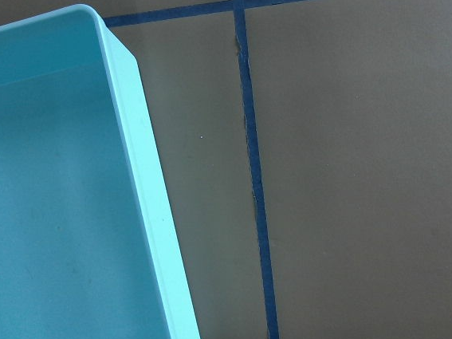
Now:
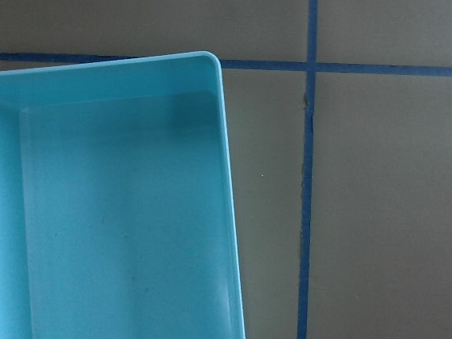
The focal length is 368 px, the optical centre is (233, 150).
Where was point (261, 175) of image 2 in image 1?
[201, 137]
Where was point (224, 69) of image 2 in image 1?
[141, 24]
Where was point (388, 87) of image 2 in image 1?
[330, 13]
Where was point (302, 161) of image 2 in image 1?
[243, 114]
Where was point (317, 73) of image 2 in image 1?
[246, 11]
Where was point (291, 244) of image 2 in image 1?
[244, 207]
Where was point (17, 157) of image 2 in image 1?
out of view
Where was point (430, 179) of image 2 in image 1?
[390, 112]
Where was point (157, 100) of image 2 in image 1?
[72, 70]
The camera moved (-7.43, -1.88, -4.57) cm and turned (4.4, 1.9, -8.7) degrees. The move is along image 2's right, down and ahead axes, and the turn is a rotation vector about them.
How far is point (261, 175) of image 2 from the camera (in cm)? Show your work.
Same point in image 1: (201, 137)
Lens distortion: small
Without the rotation = (201, 137) rotated by (-4.4, -1.9, 8.7) degrees = (189, 160)
Parallax in x = 189 - 261 = -72 px
Pixels from centre = 189 - 233 = -44 px
Depth = (focal length · move right - pixels from centre · move ahead) / parallax = (368 · (-7.43) - (-44) · (-4.57)) / (-72) = (-2734.24 - 201.08) / (-72) = -2935.32 / (-72) = 40.8 cm
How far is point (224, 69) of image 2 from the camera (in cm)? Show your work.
Same point in image 1: (141, 24)
Lens distortion: small
Without the rotation = (141, 24) rotated by (-4.4, -1.9, 8.7) degrees = (148, 41)
Parallax in x = 148 - 224 = -76 px
Pixels from centre = 148 - 233 = -85 px
Depth = (focal length · move right - pixels from centre · move ahead) / parallax = (368 · (-7.43) - (-85) · (-4.57)) / (-76) = (-2734.24 - 388.45) / (-76) = -3122.69 / (-76) = 41.1 cm
